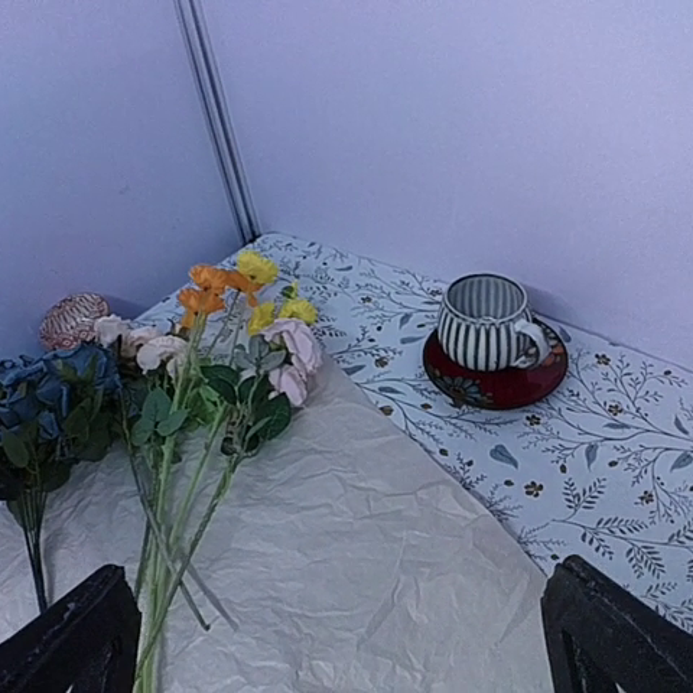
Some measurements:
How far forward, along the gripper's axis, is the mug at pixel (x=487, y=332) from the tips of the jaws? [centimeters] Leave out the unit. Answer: 35.5
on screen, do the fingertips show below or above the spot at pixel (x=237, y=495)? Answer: below
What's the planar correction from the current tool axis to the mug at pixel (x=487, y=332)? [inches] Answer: right: 5.8; down: 3.8
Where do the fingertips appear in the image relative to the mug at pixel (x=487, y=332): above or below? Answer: below
